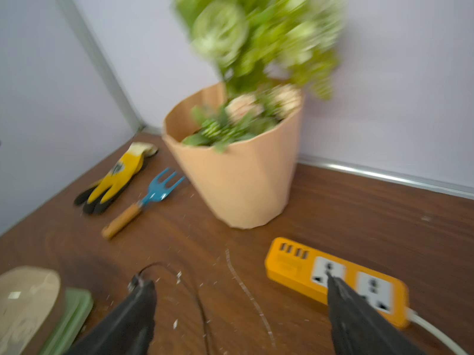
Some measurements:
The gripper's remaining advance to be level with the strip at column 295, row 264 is 13.1 cm.
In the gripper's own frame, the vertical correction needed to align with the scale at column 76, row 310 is 20.7 cm down.
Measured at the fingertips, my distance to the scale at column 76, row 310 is 33.6 cm.
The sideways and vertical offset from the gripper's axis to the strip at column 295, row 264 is 8.0 cm to the right and 12.8 cm down.
